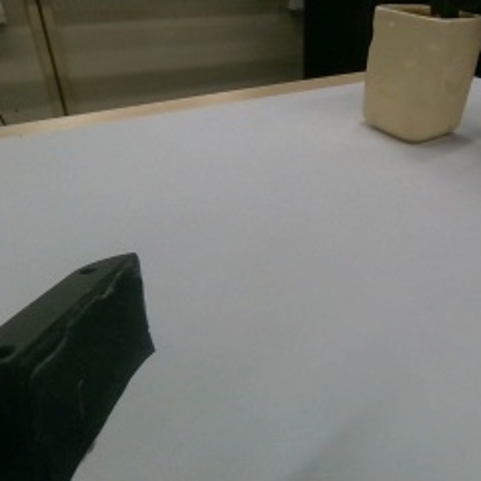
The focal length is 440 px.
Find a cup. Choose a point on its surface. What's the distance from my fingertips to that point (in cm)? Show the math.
Where the fingertips would meet: at (344, 270), depth ≈ 11.4 cm
Cup: at (425, 47), depth ≈ 36.2 cm
Forward = object depth − fingertip depth = 36.2 − 11.4 = 24.8 cm
Right of the fingertips ≈ 8.9 cm
Down from the fingertips ≈ -17.0 cm
Total distance = √(forward² + right² + down²) = √(24.8² + 8.9² + (-17.0)²) = 31.4 cm
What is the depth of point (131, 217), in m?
0.276
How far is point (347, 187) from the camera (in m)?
0.332
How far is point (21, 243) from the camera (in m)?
0.246
